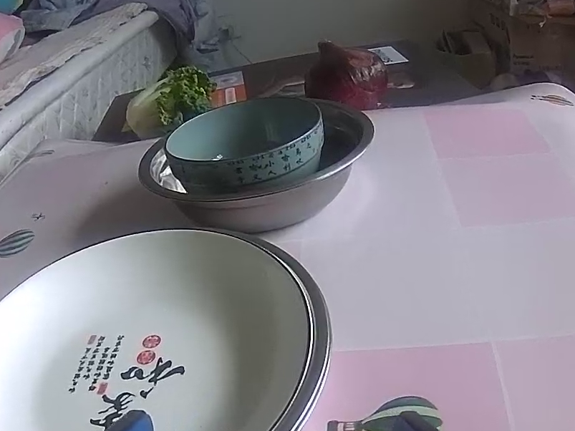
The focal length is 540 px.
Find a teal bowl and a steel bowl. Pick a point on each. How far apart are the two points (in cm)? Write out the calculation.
Teal bowl: at (197, 144), depth ≈ 40.6 cm
Steel bowl: at (281, 202), depth ≈ 33.6 cm
Offset across the image ≈ 8.7 cm
Depth offset = 40.6 - 33.6 = 7.0 cm
Straight-line distance = sqrt(offset across the image^2 + depth offset^2) = sqrt(8.7^2 + 7.0^2) = 11.2 cm
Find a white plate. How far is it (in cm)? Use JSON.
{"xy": [197, 328], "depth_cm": 28.2}
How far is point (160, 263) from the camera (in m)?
0.31
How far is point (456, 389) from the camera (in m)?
0.24
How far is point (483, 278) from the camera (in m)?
0.29
